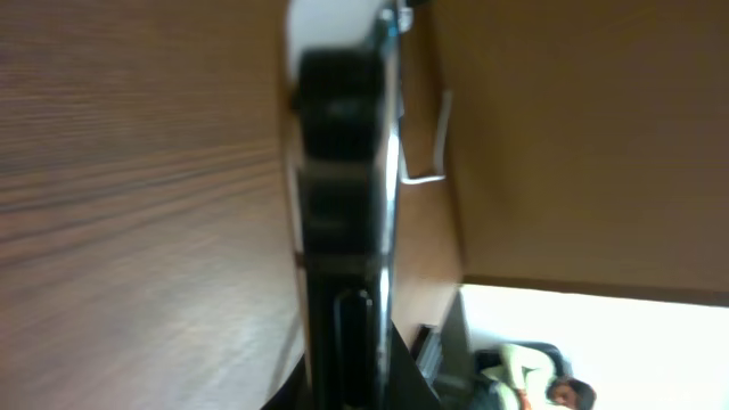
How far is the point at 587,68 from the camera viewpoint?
66.8cm

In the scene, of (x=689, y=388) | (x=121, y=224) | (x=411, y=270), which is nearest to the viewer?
(x=121, y=224)

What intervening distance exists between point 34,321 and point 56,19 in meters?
0.142

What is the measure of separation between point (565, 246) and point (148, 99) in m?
0.785

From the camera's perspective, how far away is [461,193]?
0.832m

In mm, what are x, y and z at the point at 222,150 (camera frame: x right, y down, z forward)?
(-101, -39, 261)

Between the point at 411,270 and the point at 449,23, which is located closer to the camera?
the point at 411,270

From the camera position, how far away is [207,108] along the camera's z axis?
25.2 centimetres

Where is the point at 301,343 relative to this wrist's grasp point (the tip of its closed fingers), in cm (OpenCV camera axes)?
(-5.5, 8.7, 22.8)

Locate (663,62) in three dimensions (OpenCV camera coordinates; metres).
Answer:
(0.505, -0.244, 0.619)

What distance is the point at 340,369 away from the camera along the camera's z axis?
0.064 metres

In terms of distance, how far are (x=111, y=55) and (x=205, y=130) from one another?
6.6 centimetres

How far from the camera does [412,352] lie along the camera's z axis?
56.1 centimetres

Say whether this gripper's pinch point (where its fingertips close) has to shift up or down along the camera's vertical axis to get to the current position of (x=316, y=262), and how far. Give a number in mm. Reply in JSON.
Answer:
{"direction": "up", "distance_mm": 25}

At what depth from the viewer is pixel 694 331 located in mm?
2234

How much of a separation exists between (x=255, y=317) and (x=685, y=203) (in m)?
0.767

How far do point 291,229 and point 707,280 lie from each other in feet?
2.592

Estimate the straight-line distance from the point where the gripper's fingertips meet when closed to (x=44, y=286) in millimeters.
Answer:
161

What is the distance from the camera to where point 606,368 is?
248.6 centimetres

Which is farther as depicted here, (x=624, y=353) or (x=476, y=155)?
(x=624, y=353)

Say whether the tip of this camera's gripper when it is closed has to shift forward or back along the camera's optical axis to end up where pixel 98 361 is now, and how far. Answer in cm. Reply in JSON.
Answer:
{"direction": "forward", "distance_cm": 8.8}

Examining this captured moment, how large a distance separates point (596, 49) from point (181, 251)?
29.27 inches

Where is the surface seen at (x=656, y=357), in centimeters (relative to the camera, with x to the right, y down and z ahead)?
(187.1, 97.0, 234.8)

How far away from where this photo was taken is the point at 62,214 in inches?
6.85

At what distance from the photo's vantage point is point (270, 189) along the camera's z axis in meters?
0.302

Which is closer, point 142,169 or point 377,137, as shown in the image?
point 377,137

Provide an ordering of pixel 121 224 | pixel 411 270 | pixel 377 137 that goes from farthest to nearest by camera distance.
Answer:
1. pixel 411 270
2. pixel 121 224
3. pixel 377 137
